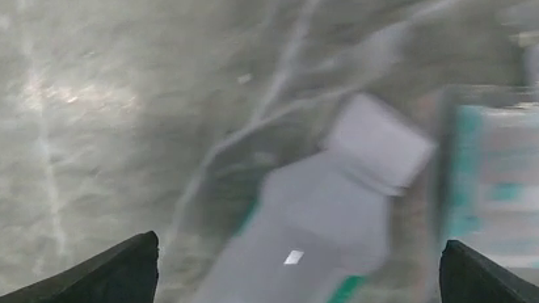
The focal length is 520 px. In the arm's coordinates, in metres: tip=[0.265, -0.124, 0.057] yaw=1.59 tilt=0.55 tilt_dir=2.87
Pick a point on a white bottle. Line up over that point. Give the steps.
White bottle: pixel (287, 297)
Where the gripper would land: (297, 245)
Error right in the picture: about -0.003 m
Error up in the picture: about -0.017 m
Picture right, in the arm's axes = (cos(yaw), sin(yaw)) = (cos(1.59), sin(1.59)) = (-0.019, 1.000)
Picture up, in the arm's axes = (-sin(yaw), cos(yaw)) = (-1.000, -0.019)
Move = error right * picture right + error up * picture up = -0.003 * (-0.019, 1.000) + (-0.017) * (-1.000, -0.019) = (0.017, -0.003) m
New position = tip + move = (0.265, -0.124) + (0.017, -0.003) = (0.282, -0.127) m
Distance to move = sqrt(0.017^2 + (-0.003)^2) = 0.017 m
Lined up to begin with (within 0.02 m)? 0.017 < 0.02, so yes
